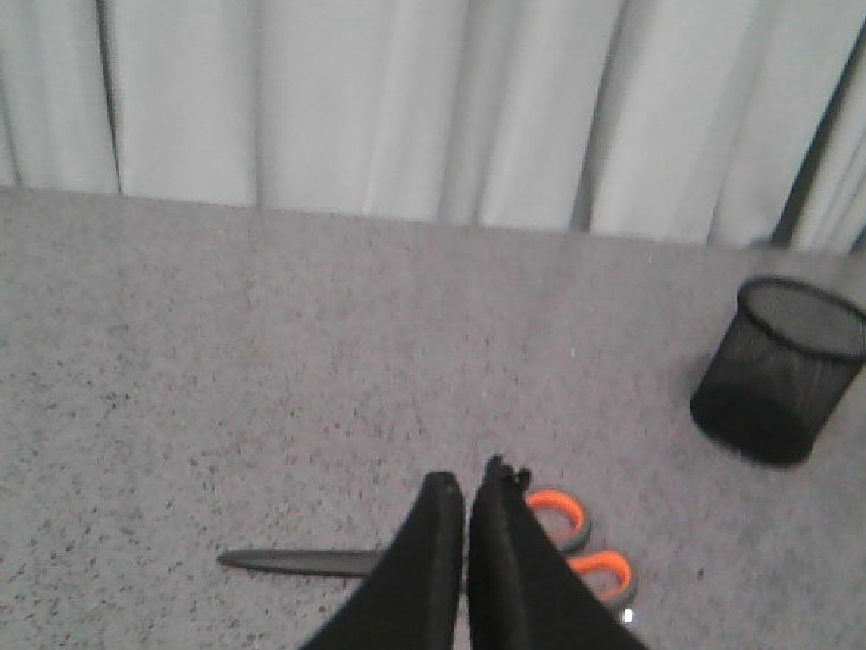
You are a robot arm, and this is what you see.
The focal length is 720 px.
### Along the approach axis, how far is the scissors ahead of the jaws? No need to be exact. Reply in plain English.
Approx. 242 millimetres.

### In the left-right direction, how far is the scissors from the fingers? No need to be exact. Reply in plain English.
That's 46 millimetres right.

